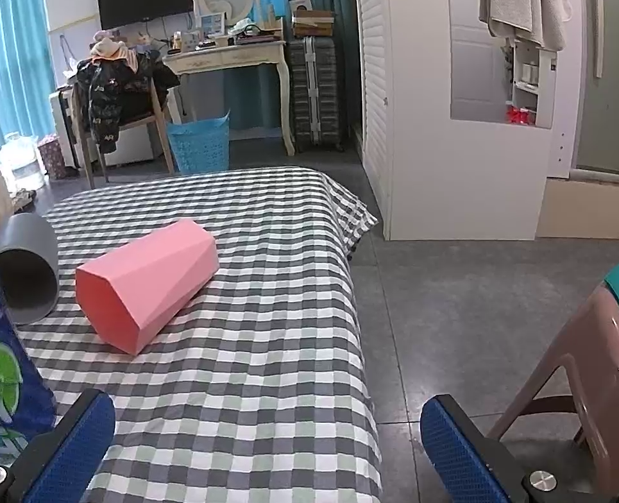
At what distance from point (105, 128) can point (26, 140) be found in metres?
1.334

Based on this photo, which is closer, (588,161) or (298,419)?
(298,419)

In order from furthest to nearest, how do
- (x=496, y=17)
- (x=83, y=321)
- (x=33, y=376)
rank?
1. (x=496, y=17)
2. (x=83, y=321)
3. (x=33, y=376)

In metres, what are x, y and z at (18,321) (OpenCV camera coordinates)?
(-0.244, 0.055, 0.264)

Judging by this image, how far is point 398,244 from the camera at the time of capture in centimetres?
137.7

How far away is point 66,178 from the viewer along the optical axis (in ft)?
8.097

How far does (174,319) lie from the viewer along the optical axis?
0.265 metres

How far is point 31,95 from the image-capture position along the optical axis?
2.592 metres

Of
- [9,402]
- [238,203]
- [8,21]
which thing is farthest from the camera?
[8,21]

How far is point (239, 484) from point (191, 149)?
1993 mm

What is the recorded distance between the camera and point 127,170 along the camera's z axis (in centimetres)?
236.3

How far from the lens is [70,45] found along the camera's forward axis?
2357 millimetres

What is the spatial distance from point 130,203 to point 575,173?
4.941 ft

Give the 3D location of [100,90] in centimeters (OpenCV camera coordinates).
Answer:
(-90.3, -74.1, 147.9)

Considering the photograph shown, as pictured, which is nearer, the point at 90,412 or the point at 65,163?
the point at 90,412

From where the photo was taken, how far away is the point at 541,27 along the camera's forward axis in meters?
0.936

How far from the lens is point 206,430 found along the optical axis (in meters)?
0.184

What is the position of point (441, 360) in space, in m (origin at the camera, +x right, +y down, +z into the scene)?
(0.320, 0.254, 0.885)

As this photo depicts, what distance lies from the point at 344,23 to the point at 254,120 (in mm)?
924

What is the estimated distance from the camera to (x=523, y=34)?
3.151 ft

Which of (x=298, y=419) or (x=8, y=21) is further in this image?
(x=8, y=21)

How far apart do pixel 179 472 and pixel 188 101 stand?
275.3cm

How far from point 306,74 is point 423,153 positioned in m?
1.222
